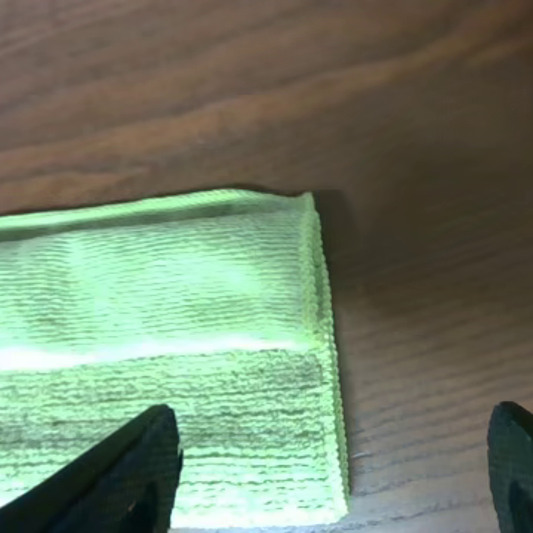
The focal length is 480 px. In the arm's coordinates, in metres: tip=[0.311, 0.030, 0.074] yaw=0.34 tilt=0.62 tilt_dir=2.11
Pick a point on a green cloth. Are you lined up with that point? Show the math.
Green cloth: pixel (51, 320)
Where the gripper would land if lowered vertically: (359, 399)
Offset right in the picture ~ -0.118 m
Offset up in the picture ~ 0.028 m
Picture right, in the arm's axes = (cos(yaw), sin(yaw)) = (cos(0.34), sin(0.34)) = (0.943, 0.333)
Picture up, in the arm's axes = (-sin(yaw), cos(yaw)) = (-0.333, 0.943)
Move = offset right * picture right + offset up * picture up = -0.118 * (0.943, 0.333) + 0.028 * (-0.333, 0.943) = (-0.121, -0.013) m
Goal = tip + move = (0.311, 0.030) + (-0.121, -0.013) = (0.190, 0.017) m
Length of the move = sqrt((-0.121)**2 + (-0.013)**2) = 0.122 m
Lined up (within 0.02 m)? 0.122 >= 0.02, so no
